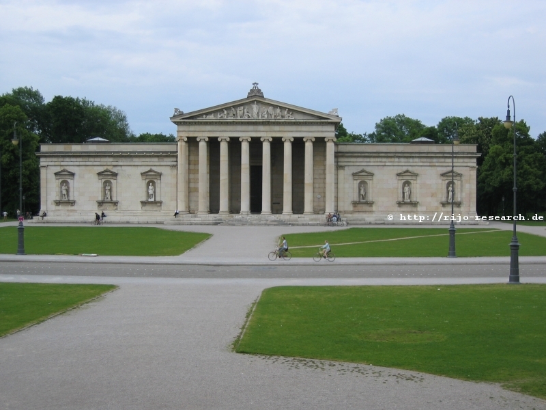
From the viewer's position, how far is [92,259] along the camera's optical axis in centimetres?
4309

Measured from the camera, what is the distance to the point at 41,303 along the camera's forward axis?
25.3m

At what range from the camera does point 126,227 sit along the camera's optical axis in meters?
76.4

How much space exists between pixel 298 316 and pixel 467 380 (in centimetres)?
839

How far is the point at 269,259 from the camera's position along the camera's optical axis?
144ft

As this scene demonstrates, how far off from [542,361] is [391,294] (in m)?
11.4

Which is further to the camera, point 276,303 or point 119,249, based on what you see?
point 119,249

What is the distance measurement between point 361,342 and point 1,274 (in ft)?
80.0

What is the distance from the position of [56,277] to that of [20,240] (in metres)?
14.7

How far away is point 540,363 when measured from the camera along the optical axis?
51.1 ft

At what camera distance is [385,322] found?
2088 centimetres

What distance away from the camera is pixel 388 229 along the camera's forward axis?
74.5 m

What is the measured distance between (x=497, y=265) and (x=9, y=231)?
50.1m

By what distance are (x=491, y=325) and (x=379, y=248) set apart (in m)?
30.8

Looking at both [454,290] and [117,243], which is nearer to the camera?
[454,290]

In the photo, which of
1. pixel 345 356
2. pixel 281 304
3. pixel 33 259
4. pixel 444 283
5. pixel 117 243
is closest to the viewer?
pixel 345 356

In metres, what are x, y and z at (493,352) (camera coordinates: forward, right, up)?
(16.62, 5.82, -3.89)

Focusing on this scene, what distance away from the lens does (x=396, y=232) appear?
68.3m

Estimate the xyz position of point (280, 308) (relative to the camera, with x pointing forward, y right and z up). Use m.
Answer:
(23.64, 0.27, -3.87)

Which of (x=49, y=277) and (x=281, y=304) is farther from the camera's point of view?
(x=49, y=277)

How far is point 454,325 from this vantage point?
20203 mm

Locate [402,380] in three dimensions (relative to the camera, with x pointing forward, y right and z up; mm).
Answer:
(14531, 2978, -4031)

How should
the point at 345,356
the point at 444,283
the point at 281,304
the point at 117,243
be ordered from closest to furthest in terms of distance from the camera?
the point at 345,356 < the point at 281,304 < the point at 444,283 < the point at 117,243
